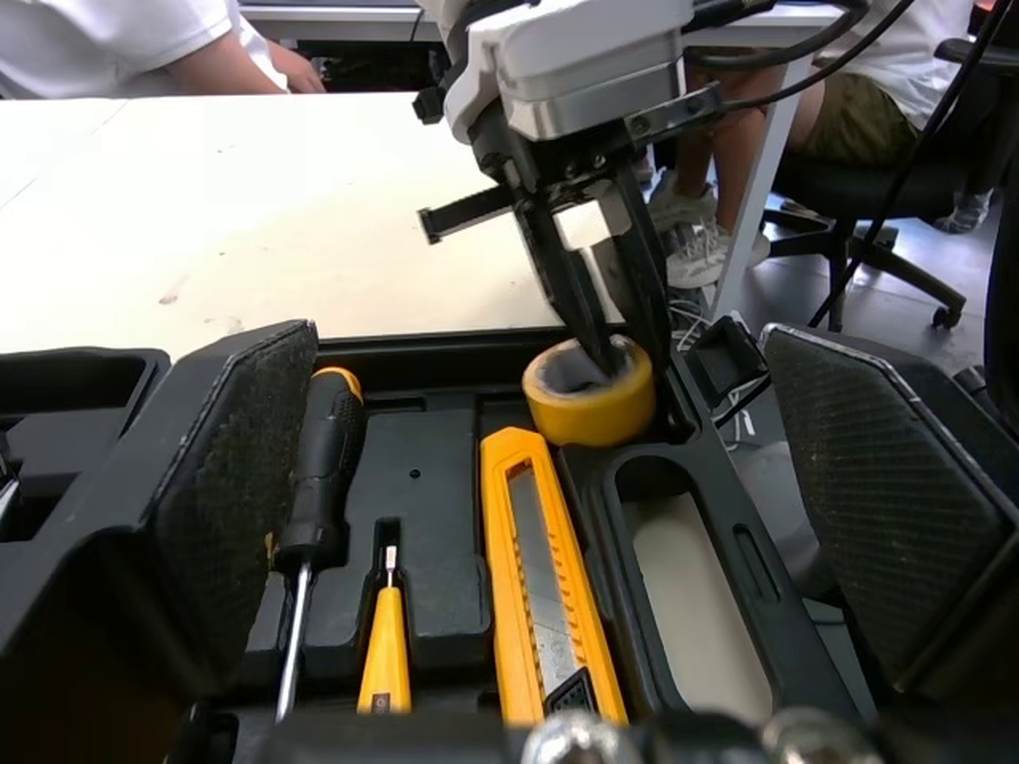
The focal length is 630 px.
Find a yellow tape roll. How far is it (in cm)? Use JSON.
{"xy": [581, 406], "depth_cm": 20.6}
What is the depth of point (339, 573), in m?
0.181
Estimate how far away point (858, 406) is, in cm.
7.4
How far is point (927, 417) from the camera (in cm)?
6.5
